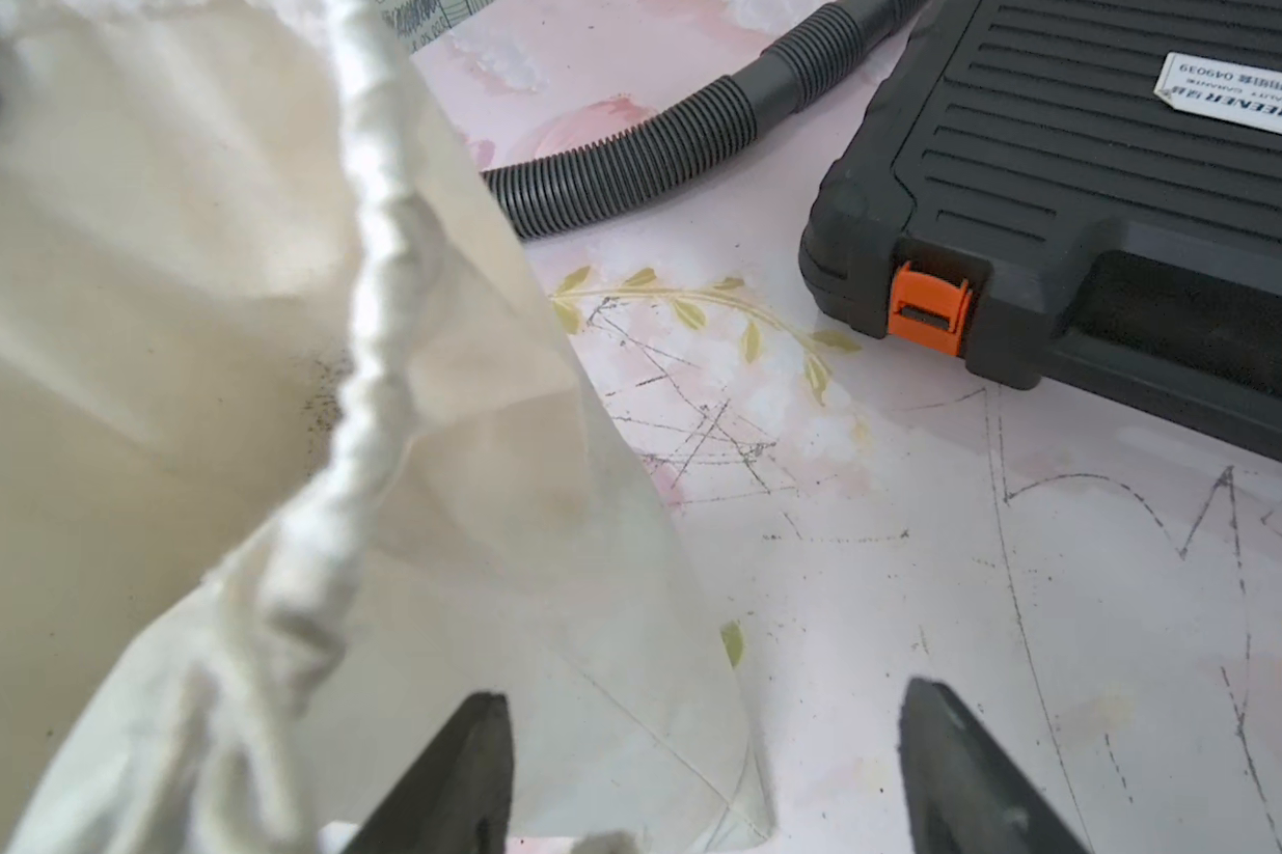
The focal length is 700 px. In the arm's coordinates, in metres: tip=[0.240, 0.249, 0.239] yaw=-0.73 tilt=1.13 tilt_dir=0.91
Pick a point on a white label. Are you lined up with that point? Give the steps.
White label: at (1266, 100)
Spot straight below the gripper: (788, 849)
Offset right in the picture ≈ 0.253 m
Offset up in the picture ≈ 0.268 m
Picture right, in the arm's axes = (cos(yaw), sin(yaw)) = (cos(-0.73), sin(-0.73)) = (0.745, -0.667)
Picture up, in the arm's axes = (-sin(yaw), cos(yaw)) = (0.667, 0.745)
Move = offset right · picture right + offset up · picture up = 0.253 · (0.745, -0.667) + 0.268 · (0.667, 0.745) = (0.367, 0.031) m
Target = tip + move = (0.240, 0.249) + (0.367, 0.031) = (0.607, 0.280) m
Distance to move = √(0.367² + 0.031²) = 0.368 m
Lined up (within 0.02 m)? 0.368 ≥ 0.02, so no
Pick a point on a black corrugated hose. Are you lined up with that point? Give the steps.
Black corrugated hose: at (568, 191)
Spot straight below the gripper: (788, 849)
Offset right in the picture ≈ -0.114 m
Offset up in the picture ≈ 0.319 m
Picture right, in the arm's axes = (cos(yaw), sin(yaw)) = (cos(-0.73), sin(-0.73)) = (0.745, -0.667)
Picture up, in the arm's axes = (-sin(yaw), cos(yaw)) = (0.667, 0.745)
Move = offset right · picture right + offset up · picture up = -0.114 · (0.745, -0.667) + 0.319 · (0.667, 0.745) = (0.128, 0.314) m
Target = tip + move = (0.240, 0.249) + (0.128, 0.314) = (0.368, 0.563) m
Distance to move = √(0.128² + 0.314²) = 0.339 m
Lined up (within 0.02 m)? 0.339 ≥ 0.02, so no
